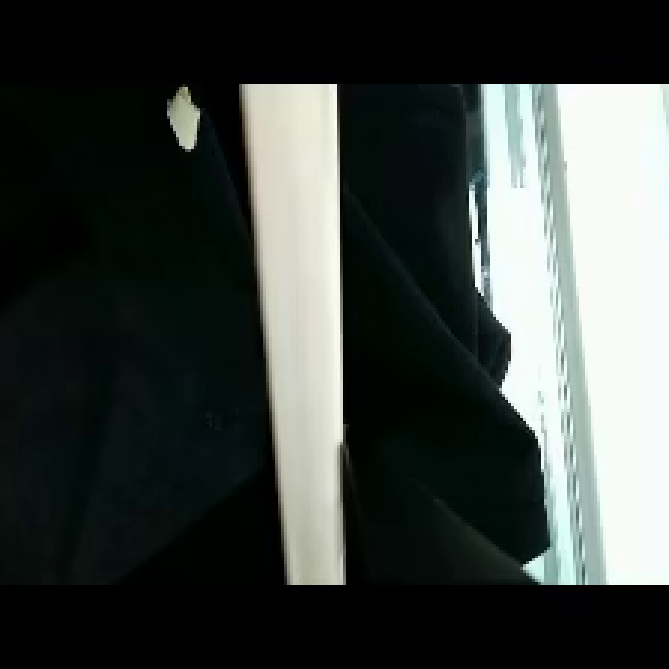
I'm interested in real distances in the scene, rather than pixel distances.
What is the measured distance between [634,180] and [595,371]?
117 mm

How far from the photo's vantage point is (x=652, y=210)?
1.332 feet

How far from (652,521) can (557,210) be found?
17.0cm

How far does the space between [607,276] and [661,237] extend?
1.78 inches

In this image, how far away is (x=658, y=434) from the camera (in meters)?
0.376

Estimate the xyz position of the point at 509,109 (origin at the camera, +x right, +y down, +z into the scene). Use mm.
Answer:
(109, -132, 397)

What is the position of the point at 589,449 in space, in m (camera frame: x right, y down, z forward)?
(0.142, 0.053, 0.366)

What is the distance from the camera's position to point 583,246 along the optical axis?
1.281 ft

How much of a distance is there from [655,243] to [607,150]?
0.194 feet

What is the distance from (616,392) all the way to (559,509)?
0.070 m

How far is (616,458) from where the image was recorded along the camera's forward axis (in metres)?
0.368

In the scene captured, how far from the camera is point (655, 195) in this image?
16.09 inches

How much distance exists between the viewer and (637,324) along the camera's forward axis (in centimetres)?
38.7

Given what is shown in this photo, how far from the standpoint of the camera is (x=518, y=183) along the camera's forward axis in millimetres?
390

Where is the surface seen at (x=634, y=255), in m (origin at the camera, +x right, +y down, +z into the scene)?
(0.178, -0.050, 0.397)

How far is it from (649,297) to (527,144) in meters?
0.107

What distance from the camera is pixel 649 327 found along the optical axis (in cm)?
38.9

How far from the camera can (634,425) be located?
0.374m
